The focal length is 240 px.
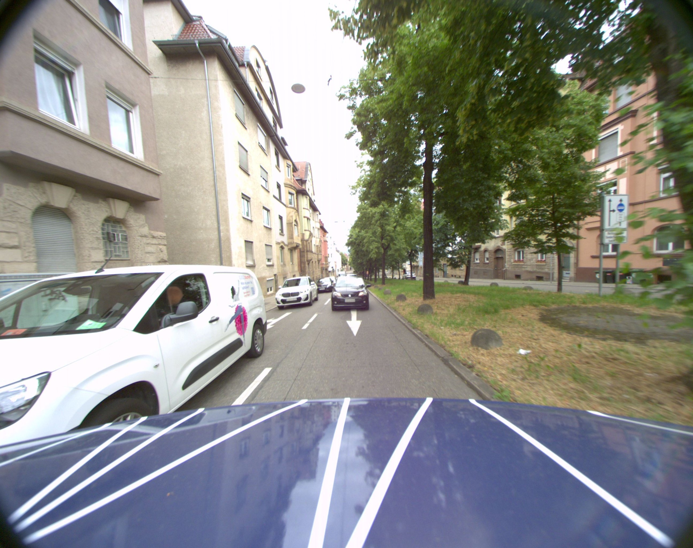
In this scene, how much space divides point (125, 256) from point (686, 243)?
11.4 metres

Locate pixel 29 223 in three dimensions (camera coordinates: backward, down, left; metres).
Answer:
(-5.48, -1.20, 7.18)

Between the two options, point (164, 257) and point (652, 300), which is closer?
point (652, 300)

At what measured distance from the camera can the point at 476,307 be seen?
8.00 m

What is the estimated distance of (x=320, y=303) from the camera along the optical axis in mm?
14817

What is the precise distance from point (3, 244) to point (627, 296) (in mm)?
9869

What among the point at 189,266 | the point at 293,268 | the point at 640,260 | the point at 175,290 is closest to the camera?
the point at 640,260

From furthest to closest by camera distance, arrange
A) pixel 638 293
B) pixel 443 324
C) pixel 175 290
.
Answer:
1. pixel 443 324
2. pixel 175 290
3. pixel 638 293

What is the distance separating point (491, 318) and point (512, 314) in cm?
100

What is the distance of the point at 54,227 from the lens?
5.99m

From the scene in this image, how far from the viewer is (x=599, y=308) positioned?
6891 mm

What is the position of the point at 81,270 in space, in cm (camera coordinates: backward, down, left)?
(-636, -16, 696)

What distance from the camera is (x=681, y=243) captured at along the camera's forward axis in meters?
2.10

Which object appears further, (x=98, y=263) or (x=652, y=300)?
(x=98, y=263)

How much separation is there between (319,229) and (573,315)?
46718 mm

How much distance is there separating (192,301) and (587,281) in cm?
2552

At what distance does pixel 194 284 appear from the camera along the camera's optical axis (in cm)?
319

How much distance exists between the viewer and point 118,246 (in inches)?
296

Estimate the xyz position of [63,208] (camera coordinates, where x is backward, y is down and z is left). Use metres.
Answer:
(-5.90, -1.64, 6.91)

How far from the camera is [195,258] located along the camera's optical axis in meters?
14.1

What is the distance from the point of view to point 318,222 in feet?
162

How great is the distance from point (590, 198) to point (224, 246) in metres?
16.6

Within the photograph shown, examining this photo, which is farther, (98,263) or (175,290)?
(98,263)
